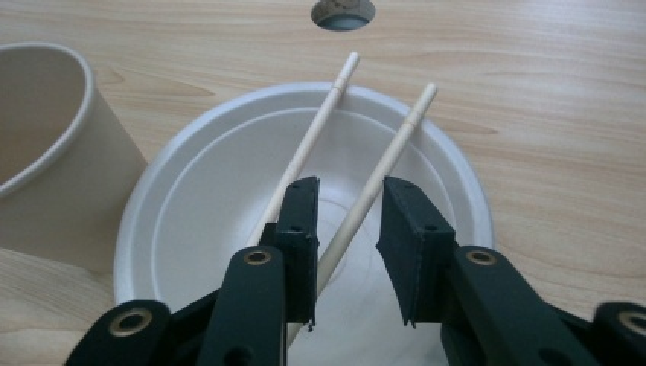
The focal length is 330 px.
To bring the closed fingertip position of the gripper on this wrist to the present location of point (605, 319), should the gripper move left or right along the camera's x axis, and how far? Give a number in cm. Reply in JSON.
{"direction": "right", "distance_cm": 4.0}

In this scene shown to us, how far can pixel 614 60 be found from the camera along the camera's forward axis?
0.699ft

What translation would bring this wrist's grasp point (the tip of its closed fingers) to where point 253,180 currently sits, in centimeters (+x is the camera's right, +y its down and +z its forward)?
(-4.3, -0.7, 5.2)

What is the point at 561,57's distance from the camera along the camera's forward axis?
21.8 cm

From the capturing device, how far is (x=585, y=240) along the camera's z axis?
0.155 metres

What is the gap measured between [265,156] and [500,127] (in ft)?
0.447

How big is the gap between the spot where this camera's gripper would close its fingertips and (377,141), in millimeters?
56

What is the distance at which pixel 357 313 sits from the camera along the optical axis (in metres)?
0.137

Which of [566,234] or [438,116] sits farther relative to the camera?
[438,116]

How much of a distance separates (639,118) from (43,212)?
0.939 ft

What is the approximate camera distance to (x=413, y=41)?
23.6cm

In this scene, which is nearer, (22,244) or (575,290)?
(22,244)

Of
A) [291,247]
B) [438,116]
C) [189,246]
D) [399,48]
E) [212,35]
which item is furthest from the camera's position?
[212,35]

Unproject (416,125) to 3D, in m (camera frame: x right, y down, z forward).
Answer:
(0.035, -0.021, 0.124)

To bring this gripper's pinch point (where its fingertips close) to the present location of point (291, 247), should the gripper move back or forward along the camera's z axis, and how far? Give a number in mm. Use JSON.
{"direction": "back", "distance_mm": 39}

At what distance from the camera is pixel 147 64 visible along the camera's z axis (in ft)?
0.810

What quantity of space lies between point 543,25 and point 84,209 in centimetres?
29.7

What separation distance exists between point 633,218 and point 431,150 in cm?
11.8

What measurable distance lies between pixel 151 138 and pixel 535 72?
25.0 centimetres

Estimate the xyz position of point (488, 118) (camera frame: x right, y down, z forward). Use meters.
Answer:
(0.099, -0.038, 0.196)

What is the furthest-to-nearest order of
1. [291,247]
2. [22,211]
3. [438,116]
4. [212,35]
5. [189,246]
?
1. [212,35]
2. [438,116]
3. [189,246]
4. [22,211]
5. [291,247]

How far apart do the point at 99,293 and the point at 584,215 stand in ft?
0.787

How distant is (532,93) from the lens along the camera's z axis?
0.669 ft

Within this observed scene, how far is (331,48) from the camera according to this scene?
0.788 feet

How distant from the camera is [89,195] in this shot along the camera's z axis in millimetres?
114

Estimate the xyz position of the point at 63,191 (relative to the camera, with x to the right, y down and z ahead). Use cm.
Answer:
(-8.2, 0.3, 10.4)

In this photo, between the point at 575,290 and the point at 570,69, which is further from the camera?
the point at 570,69
